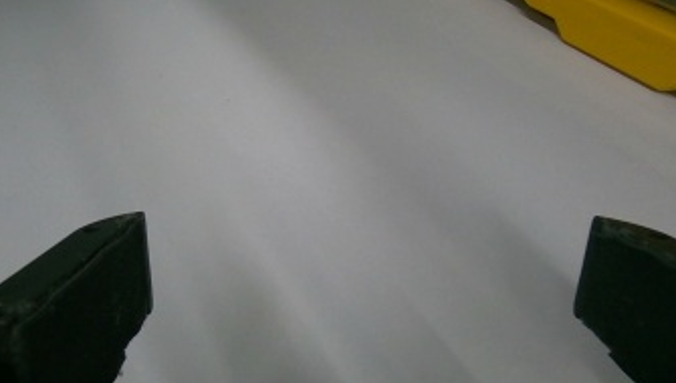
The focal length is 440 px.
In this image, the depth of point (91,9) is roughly 0.248 m.
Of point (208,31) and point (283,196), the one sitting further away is point (208,31).
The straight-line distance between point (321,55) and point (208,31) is 0.065 m.
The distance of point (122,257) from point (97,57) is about 0.189 m.
